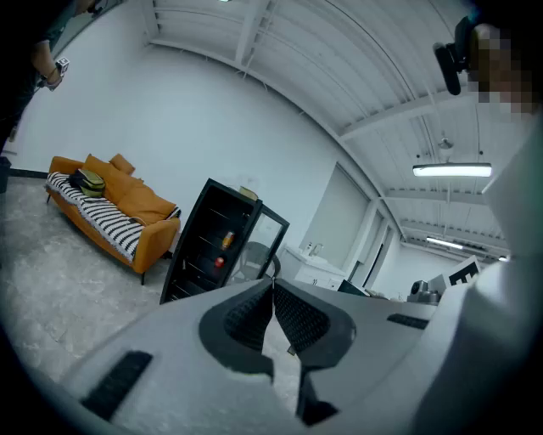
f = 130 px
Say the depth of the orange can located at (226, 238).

0.867 meters

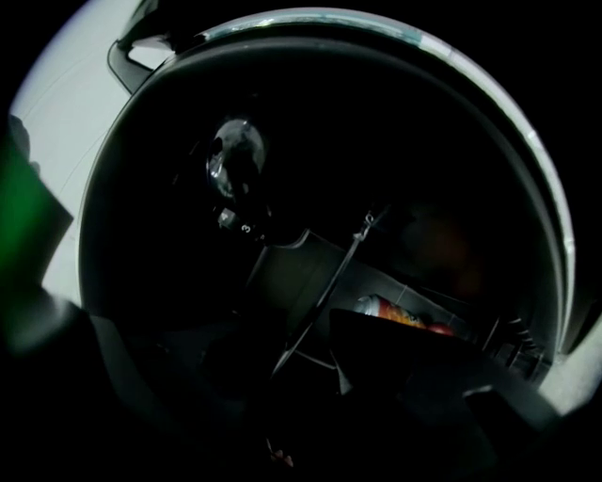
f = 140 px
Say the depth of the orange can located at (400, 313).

0.169 meters

